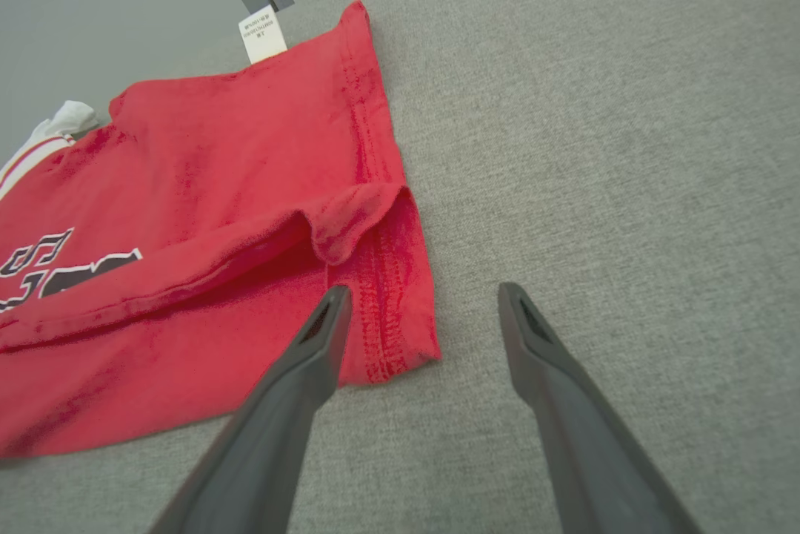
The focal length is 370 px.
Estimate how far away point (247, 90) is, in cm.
22.4
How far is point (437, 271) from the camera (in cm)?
13.7
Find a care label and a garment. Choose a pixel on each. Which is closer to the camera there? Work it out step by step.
Care label: at (260, 30), depth ≈ 24.0 cm
Garment: at (70, 360), depth ≈ 16.1 cm
Depths: 16.1 < 24.0
Answer: garment
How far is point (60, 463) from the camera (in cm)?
15.4
